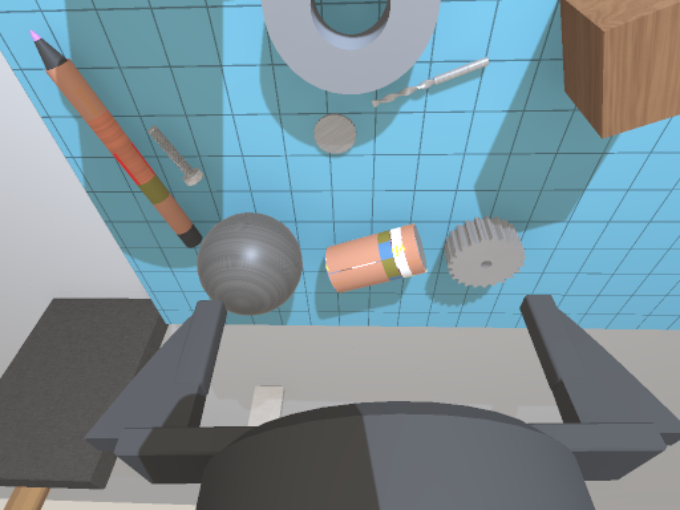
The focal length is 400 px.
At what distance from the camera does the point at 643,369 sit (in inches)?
70.21

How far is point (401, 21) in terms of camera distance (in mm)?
164

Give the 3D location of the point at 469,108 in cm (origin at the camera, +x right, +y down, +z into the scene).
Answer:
(6.7, -7.6, 20.9)

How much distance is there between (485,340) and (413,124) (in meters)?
1.602

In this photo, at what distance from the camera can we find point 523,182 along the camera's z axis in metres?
0.242

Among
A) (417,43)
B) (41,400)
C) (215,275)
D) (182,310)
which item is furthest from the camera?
(41,400)

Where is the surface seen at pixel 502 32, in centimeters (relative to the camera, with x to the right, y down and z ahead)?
(7.4, -10.1, 18.3)

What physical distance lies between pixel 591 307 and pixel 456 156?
196 mm

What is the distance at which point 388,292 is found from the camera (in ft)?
1.059

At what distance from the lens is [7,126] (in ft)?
3.348

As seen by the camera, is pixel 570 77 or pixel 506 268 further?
pixel 506 268

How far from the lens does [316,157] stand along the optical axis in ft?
0.768

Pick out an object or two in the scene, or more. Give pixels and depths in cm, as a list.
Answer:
- battery (376, 259): 25.4 cm
- coin (335, 133): 22.0 cm
- marker (114, 140): 21.7 cm
- ball (250, 263): 22.3 cm
- cube (622, 61): 14.8 cm
- bolt (177, 157): 22.9 cm

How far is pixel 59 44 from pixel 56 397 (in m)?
1.417

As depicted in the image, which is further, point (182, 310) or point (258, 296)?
point (182, 310)

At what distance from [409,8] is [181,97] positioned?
12.3cm

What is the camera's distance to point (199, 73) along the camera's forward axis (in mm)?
201

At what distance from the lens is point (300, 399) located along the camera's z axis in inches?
83.73
